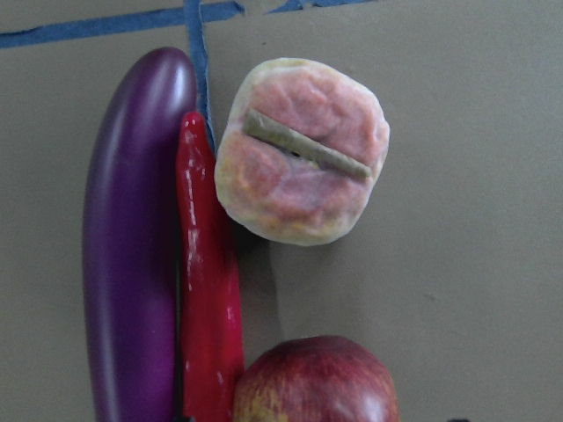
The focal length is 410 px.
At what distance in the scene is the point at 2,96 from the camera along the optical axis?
0.221 m

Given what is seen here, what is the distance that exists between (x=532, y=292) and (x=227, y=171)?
0.558ft

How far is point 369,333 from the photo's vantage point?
21.0 cm

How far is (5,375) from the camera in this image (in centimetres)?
21.2

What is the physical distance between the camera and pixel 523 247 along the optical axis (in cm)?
21.1

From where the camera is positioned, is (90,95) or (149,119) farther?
(90,95)

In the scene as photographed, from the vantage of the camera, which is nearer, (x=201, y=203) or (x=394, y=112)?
(x=201, y=203)

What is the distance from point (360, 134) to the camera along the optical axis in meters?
0.152

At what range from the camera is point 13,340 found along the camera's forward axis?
0.213m

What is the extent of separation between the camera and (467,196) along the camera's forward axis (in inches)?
8.38

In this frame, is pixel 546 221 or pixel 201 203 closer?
pixel 201 203

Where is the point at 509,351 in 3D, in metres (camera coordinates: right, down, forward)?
(0.117, 0.073, 0.208)

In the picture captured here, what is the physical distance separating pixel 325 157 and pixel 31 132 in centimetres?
16.8

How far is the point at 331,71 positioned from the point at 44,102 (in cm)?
16.2

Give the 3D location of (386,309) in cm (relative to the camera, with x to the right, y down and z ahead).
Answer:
(5.4, 5.1, 21.0)

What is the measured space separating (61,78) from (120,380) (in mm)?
160

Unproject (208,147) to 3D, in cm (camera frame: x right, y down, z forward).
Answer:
(-3.2, -2.7, 17.7)

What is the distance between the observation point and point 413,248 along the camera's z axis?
212 mm

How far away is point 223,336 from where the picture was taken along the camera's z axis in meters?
0.188

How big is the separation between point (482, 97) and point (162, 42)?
0.571 ft

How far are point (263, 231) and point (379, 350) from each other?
0.100 metres
